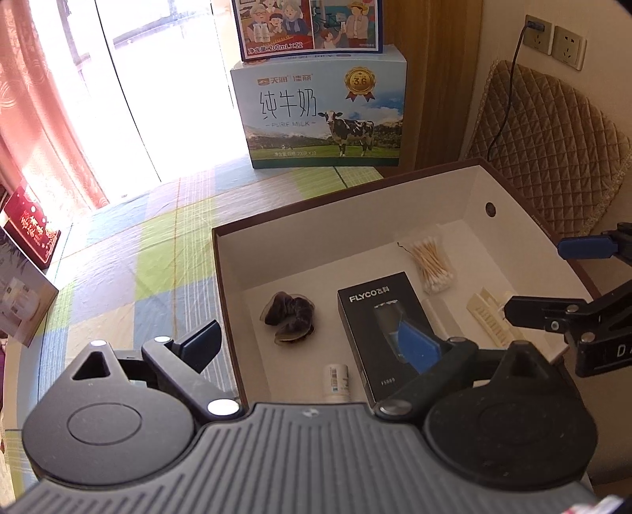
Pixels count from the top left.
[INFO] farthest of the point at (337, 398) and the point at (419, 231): The point at (419, 231)
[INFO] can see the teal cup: No
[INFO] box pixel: (435, 174)
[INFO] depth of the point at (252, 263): 34.1 cm
